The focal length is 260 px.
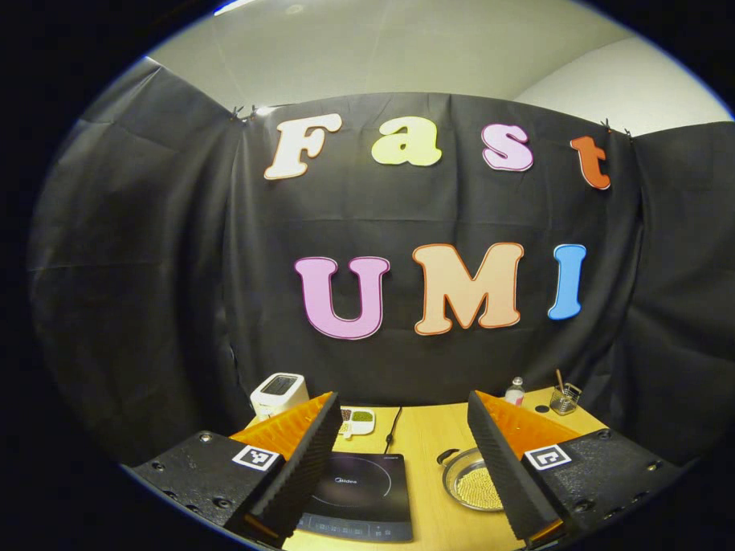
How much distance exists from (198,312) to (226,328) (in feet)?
0.448

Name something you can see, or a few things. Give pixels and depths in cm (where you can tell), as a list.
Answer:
- black induction cooktop [361,492]
- shallow steel pot [471,484]
- small dish [357,420]: 68.6 cm
- dark loop handle [445,455]: 43.3 cm
- white toaster [278,392]: 64.7 cm

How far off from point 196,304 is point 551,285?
1.248 meters

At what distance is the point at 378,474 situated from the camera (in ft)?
1.334

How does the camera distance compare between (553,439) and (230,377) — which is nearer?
(553,439)

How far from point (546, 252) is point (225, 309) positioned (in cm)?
119.2

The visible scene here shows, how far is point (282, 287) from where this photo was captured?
2.722 ft

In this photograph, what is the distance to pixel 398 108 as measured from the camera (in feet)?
2.616

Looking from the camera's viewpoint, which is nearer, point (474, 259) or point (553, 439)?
point (553, 439)

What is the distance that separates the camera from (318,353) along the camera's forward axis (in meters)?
0.816

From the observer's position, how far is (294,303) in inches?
32.48

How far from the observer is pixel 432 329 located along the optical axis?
0.763 metres

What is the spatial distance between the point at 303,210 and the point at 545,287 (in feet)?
2.929

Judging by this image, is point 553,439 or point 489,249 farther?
point 489,249

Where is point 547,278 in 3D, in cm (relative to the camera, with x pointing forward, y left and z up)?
(74.2, -62.8, -0.9)

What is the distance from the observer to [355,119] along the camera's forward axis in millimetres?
810

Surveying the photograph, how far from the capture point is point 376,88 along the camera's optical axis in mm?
954

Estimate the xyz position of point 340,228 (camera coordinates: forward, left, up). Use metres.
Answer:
(0.807, 0.090, 0.170)
